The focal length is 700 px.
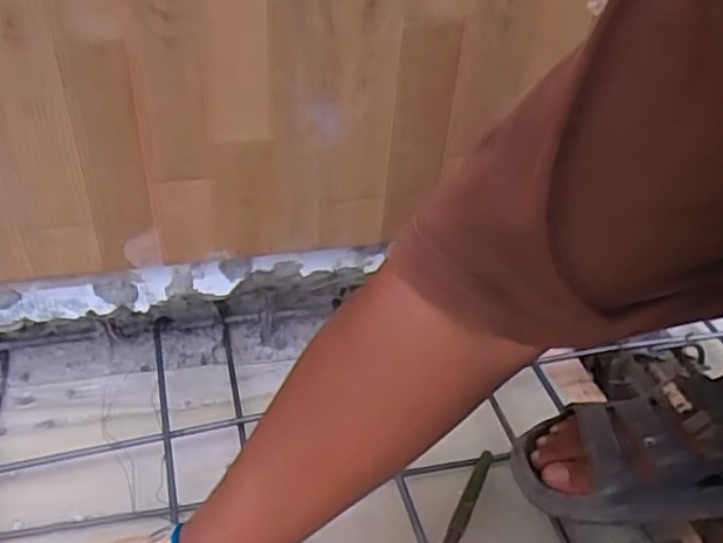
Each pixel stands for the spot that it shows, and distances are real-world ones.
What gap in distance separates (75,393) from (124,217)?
236 mm

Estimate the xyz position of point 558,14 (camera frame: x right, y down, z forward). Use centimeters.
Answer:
(14.5, -18.9, 57.4)

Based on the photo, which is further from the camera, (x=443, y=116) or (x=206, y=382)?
(x=206, y=382)

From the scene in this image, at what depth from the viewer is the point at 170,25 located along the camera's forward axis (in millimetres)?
503

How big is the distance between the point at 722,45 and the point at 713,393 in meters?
0.40

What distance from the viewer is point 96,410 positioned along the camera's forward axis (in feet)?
2.24

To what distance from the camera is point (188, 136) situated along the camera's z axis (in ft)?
1.81

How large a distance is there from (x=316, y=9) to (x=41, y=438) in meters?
0.46

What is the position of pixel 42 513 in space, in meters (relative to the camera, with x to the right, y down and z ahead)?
(-0.298, 0.225, 0.600)

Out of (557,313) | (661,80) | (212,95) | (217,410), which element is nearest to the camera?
(661,80)

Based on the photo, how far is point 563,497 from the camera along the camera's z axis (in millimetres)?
549

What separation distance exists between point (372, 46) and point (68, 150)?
0.24 metres

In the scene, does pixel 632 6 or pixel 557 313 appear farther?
pixel 557 313

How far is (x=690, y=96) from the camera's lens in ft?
0.82

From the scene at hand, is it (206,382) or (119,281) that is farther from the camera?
(206,382)

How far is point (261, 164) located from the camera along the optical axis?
0.58 metres

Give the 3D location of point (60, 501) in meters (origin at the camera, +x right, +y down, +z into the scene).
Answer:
(-0.283, 0.215, 0.606)

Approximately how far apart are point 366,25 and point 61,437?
46.2cm

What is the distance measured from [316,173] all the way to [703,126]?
38.1cm

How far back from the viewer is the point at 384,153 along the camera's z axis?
60.5 cm

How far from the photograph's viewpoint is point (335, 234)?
63.1cm

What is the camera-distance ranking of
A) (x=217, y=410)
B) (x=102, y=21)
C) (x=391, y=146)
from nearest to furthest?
(x=102, y=21) → (x=391, y=146) → (x=217, y=410)

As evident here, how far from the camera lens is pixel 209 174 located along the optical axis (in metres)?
0.57
